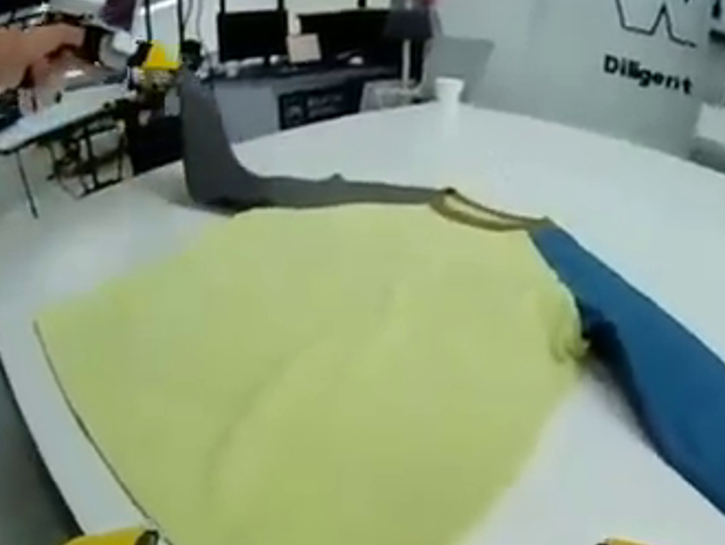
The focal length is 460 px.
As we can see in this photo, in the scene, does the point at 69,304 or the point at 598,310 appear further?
the point at 69,304

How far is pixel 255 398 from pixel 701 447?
0.262 meters

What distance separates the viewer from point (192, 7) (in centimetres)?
482.5

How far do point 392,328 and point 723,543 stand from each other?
0.799ft

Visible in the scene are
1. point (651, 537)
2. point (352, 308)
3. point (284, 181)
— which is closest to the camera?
point (651, 537)

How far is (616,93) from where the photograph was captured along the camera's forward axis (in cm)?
224.8

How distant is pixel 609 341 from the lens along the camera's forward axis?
0.259m

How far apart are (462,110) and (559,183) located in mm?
601

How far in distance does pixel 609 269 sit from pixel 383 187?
0.276 m

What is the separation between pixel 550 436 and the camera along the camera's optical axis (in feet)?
0.732

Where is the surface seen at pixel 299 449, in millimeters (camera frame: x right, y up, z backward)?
(-32, -88, -220)

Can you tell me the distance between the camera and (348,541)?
0.173 m

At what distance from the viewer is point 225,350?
290mm

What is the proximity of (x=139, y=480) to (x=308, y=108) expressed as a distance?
2.400m

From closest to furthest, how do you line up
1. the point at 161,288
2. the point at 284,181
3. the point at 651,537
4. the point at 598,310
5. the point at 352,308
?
the point at 651,537
the point at 598,310
the point at 352,308
the point at 161,288
the point at 284,181

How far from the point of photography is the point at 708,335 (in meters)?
0.297

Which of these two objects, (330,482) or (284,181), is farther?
(284,181)

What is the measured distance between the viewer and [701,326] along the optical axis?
0.309m

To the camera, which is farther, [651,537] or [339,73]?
[339,73]

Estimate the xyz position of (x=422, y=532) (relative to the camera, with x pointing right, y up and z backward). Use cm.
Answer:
(2.6, -11.1, -17.6)

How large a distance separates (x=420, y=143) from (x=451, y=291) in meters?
0.498

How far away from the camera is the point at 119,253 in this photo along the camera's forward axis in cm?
43.1

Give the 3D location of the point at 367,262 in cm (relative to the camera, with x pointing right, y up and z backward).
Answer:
(0.5, 0.8, -38.8)
